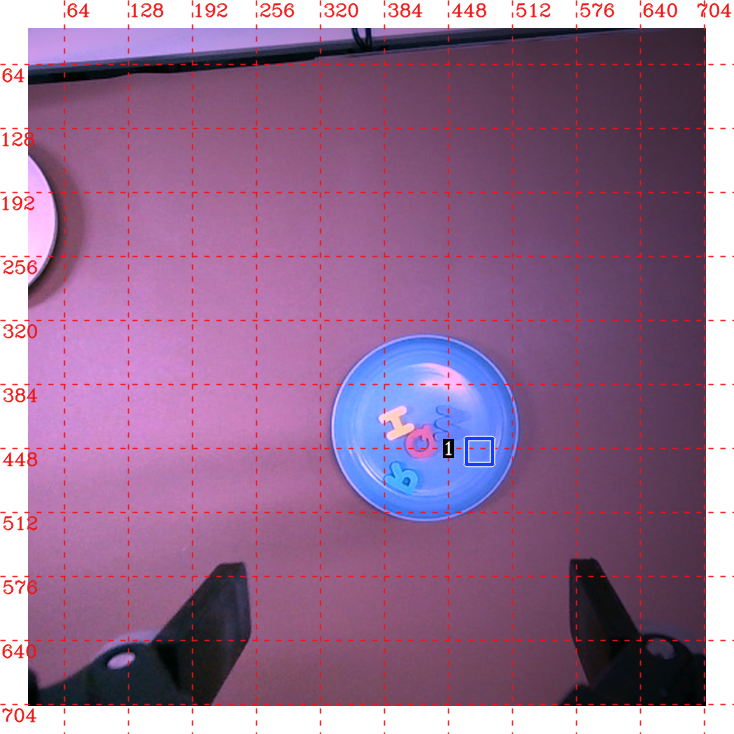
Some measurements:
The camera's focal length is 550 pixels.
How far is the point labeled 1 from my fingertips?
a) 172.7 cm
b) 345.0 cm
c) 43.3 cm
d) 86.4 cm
c

